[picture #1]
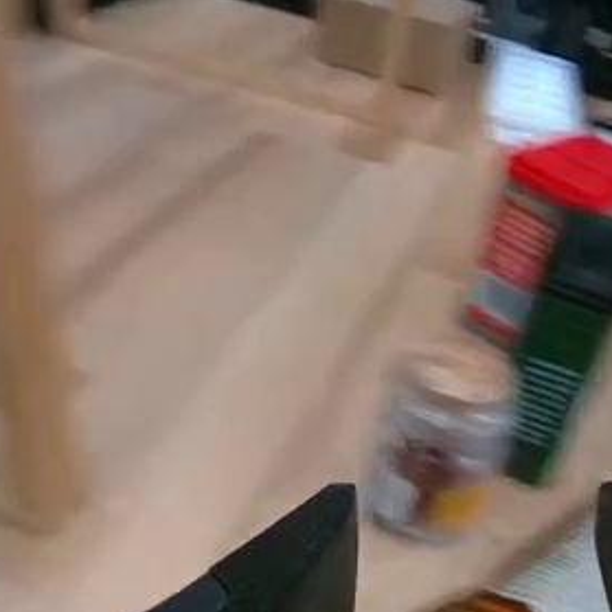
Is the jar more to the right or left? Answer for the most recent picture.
Right

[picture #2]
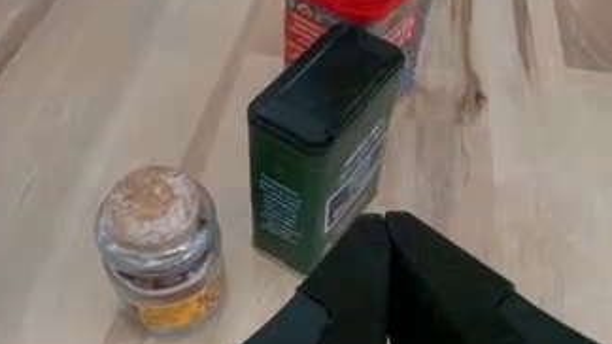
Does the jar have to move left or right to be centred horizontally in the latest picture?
Right

